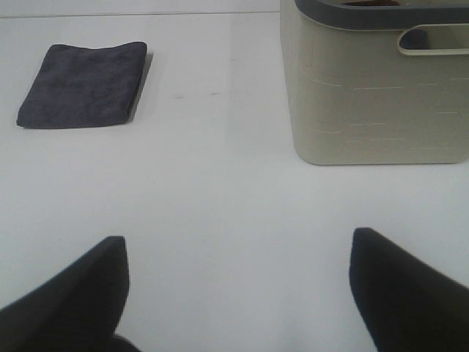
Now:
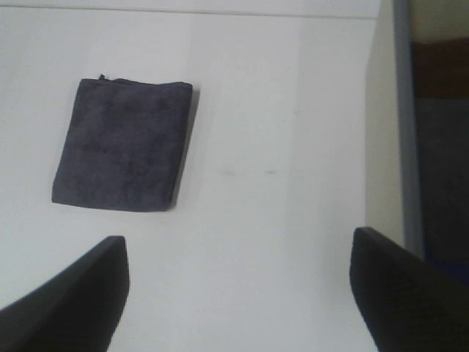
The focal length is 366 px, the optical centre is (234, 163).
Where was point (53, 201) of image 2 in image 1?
[17, 123]
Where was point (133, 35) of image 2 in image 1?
[96, 28]
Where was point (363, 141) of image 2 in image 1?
[283, 71]
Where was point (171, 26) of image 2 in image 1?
[128, 22]
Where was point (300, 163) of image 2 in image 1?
[237, 86]
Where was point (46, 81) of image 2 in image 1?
[18, 57]
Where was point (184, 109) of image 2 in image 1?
[139, 57]
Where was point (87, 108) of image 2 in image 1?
[55, 60]
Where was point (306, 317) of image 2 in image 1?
[253, 177]
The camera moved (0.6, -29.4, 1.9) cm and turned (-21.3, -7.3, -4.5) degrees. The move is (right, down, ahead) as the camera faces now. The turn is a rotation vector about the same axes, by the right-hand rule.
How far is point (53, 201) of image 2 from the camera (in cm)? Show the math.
Match in image 1: (17, 123)
Lens distortion: small
Without the rotation = (17, 123) rotated by (21.3, 7.3, 4.5) degrees = (63, -37)
Parallax in y = -37 - 201 = -238 px
Pixels from centre = -37 - 163 = -200 px
Depth = (focal length × move down - pixels from centre × move ahead) / parallax = (366 × (-29.4) - (-200) × 1.9) / (-238) = (-10760.4 - (-380)) / (-238) = -10380.4 / (-238) = 43.6 cm
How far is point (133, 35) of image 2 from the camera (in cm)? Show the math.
Match in image 1: (96, 28)
Lens distortion: small
Without the rotation = (96, 28) rotated by (21.3, 7.3, 4.5) degrees = (139, -162)
Parallax in y = -162 - 35 = -197 px
Pixels from centre = -162 - 163 = -325 px
Depth = (focal length × move down - pixels from centre × move ahead) / parallax = (366 × (-29.4) - (-325) × 1.9) / (-197) = (-10760.4 - (-617.5)) / (-197) = -10142.9 / (-197) = 51.5 cm
